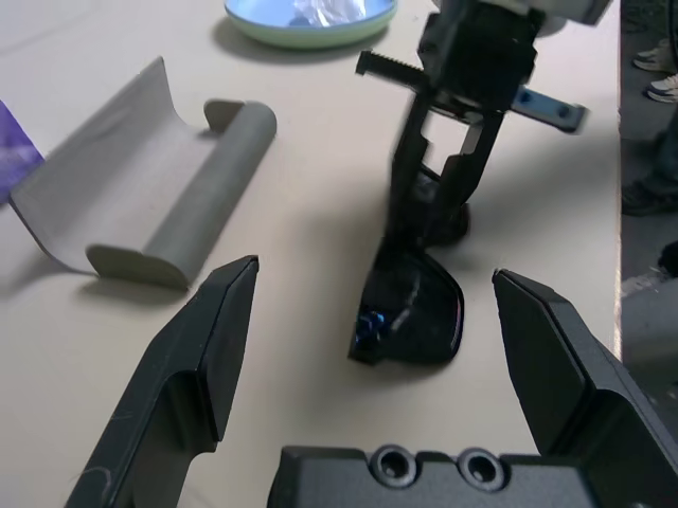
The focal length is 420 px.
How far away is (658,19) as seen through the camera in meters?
2.014

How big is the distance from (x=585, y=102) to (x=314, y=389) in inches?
12.57

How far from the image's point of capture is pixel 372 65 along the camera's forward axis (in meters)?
0.205

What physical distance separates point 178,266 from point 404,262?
0.379 feet

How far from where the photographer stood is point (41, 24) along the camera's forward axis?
510 millimetres

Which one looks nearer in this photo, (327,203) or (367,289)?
(367,289)

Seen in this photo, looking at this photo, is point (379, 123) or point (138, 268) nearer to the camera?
point (138, 268)

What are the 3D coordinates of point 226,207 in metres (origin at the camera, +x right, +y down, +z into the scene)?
(-0.067, -0.030, 0.248)

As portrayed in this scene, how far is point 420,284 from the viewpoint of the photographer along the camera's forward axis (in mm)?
212

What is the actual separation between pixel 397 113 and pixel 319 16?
18.9cm

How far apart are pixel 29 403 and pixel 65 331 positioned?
0.039m

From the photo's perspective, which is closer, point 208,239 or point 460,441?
point 460,441

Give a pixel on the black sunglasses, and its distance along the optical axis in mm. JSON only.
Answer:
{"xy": [412, 315], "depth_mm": 201}

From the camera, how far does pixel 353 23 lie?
397mm

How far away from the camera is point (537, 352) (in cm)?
9.7

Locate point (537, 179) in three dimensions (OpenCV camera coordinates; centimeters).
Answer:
(13.5, -5.3, 28.1)

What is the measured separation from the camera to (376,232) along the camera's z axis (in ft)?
0.856

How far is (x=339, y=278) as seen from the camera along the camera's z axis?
0.237 meters
